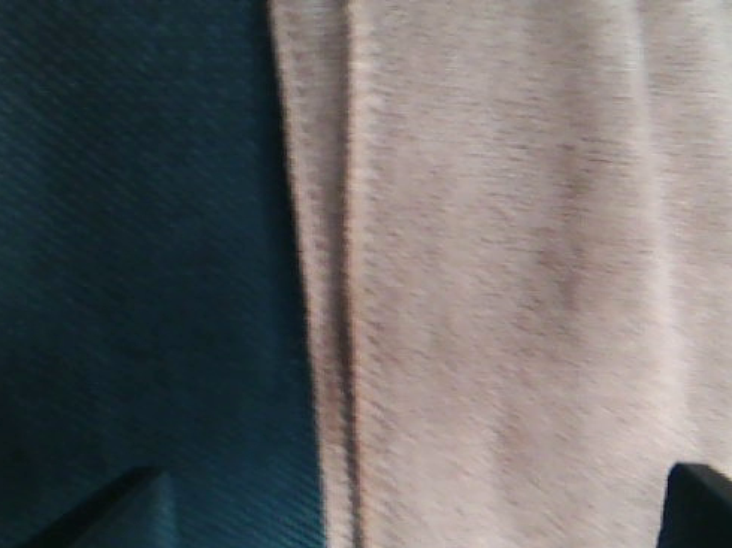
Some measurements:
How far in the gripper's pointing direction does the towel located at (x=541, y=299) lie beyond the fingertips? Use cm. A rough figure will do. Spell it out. five centimetres
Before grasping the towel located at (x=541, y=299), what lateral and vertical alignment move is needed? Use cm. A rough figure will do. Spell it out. right by three centimetres; up by two centimetres
